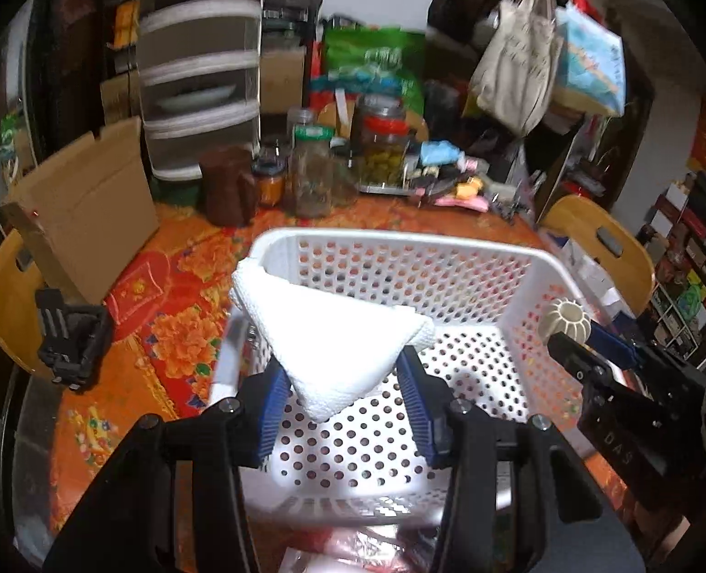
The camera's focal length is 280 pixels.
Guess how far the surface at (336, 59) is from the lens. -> 74.0 cm
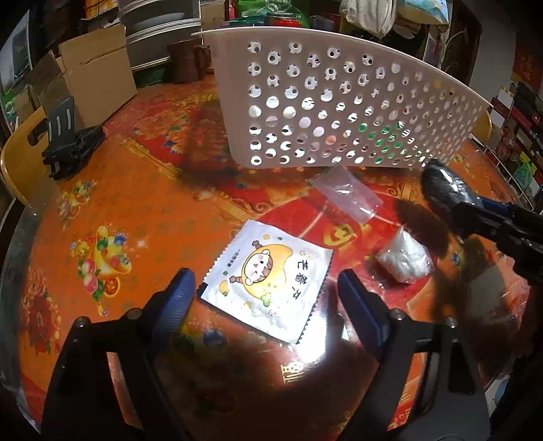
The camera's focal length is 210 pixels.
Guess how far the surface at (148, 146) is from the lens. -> 22.7 cm
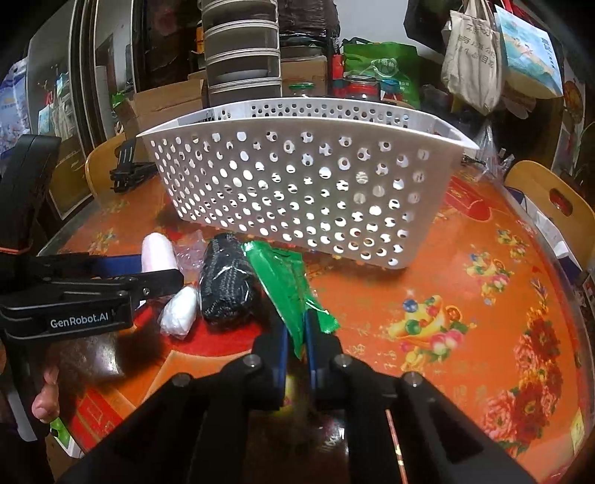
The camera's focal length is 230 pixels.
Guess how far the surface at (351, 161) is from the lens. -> 12.5 cm
